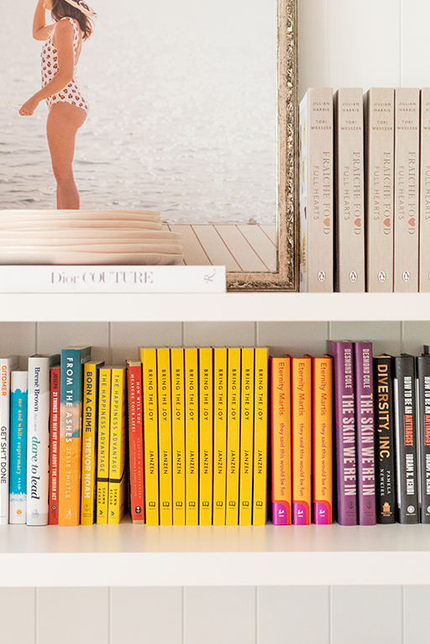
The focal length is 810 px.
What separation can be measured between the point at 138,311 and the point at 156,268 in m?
0.06

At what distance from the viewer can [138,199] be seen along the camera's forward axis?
131 centimetres

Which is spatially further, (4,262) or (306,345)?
(306,345)

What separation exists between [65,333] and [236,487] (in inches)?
15.2

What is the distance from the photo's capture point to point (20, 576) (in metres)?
1.06

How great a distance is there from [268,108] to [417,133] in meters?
0.27

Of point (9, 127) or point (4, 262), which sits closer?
point (4, 262)

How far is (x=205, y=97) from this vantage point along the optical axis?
1.30 m

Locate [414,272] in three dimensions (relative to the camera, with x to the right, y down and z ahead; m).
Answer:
(0.29, -0.07, 1.16)

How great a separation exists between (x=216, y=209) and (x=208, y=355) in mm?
259

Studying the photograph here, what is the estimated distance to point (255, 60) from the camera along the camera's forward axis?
1.29 metres

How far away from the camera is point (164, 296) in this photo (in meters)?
1.02

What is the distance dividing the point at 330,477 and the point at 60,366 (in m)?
0.43

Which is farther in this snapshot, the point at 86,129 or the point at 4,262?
the point at 86,129

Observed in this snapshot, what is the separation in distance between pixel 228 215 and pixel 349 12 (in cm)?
40

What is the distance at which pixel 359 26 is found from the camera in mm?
1304

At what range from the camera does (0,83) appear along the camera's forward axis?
130cm

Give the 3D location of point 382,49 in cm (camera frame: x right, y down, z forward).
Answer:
(28, -45, 131)

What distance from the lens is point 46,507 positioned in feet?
3.99

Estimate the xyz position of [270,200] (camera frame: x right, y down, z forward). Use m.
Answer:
(0.09, -0.20, 1.31)

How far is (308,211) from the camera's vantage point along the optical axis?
1179 millimetres
